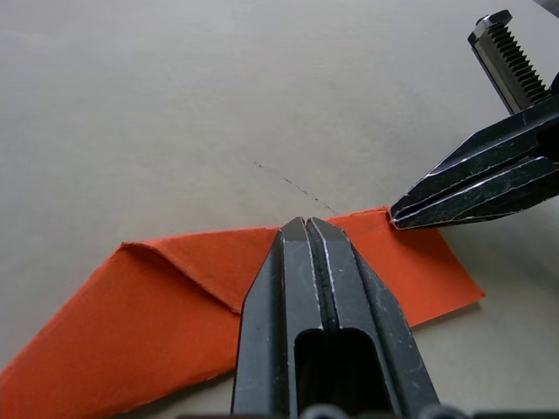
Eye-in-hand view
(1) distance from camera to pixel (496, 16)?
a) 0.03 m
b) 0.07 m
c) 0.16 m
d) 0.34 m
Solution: c)
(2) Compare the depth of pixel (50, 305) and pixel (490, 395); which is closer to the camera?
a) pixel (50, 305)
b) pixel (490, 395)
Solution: a)
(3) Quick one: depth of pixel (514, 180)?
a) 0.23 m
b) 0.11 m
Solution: b)
